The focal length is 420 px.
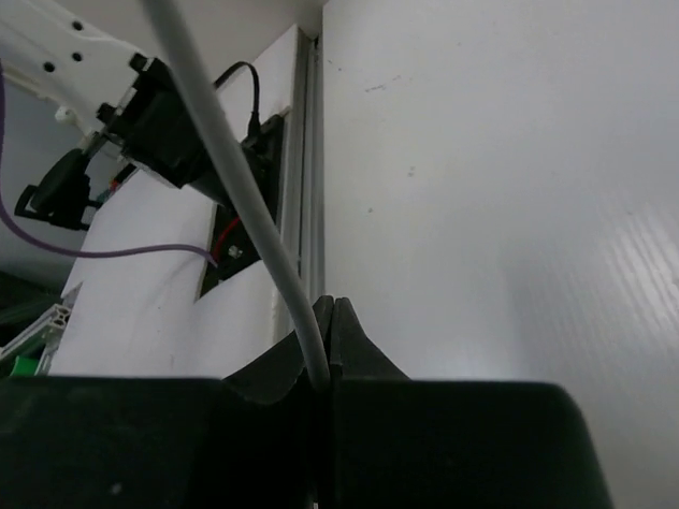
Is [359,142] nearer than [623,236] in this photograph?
No

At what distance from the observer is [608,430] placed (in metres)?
0.16

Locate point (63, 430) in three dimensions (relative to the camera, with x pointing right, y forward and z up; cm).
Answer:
(-2.1, 3.2, -1.3)

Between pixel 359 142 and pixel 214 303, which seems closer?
pixel 359 142

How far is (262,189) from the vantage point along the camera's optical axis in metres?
0.42

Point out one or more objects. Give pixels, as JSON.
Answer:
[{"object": "cable", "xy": [228, 180]}]

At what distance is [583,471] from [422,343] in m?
0.21

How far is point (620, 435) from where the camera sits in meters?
0.16

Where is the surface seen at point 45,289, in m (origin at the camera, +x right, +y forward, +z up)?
(-1.759, 2.542, -0.209)

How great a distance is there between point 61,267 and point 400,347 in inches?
110.05

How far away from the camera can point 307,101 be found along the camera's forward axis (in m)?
0.49

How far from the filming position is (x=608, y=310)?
17.8cm

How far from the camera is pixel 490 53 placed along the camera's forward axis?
30.5 cm

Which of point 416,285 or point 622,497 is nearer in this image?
point 622,497

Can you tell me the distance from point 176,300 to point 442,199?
0.32m

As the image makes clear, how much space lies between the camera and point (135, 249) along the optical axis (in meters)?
0.59

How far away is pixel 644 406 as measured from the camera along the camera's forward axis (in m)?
0.15

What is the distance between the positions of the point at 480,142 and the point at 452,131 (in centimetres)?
2.9
